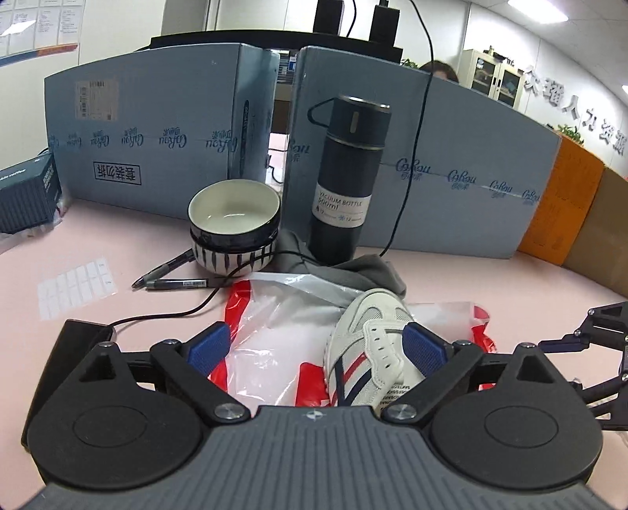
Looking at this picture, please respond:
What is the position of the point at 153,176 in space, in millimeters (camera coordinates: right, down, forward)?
(-266, -131, 422)

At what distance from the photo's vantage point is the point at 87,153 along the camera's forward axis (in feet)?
1.352

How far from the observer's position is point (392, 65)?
306 mm

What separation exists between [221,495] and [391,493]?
0.093 ft

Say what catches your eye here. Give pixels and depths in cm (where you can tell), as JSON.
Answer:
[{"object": "grey cloth", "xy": [361, 271], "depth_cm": 34.4}, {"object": "orange box", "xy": [561, 197], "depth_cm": 47.2}, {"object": "dark vacuum bottle", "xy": [350, 176], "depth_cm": 31.0}, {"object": "white sneaker", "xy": [365, 354]}, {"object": "red-and-white plastic bag", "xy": [271, 318], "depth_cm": 30.3}]

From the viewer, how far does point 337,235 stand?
353 millimetres

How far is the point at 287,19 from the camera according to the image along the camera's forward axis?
2.990m

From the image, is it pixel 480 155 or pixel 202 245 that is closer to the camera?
pixel 202 245

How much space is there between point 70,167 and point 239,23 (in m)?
4.023

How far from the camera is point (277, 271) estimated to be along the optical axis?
364 millimetres

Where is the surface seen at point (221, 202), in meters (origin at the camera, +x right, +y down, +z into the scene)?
(-0.126, -0.072, 0.384)

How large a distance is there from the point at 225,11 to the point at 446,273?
14.732 ft

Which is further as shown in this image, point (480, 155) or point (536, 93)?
point (536, 93)

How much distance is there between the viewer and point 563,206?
18.91 inches

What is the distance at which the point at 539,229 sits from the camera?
0.527 meters

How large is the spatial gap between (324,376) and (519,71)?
462.2 centimetres

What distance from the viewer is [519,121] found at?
0.351m

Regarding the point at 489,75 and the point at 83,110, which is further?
the point at 489,75
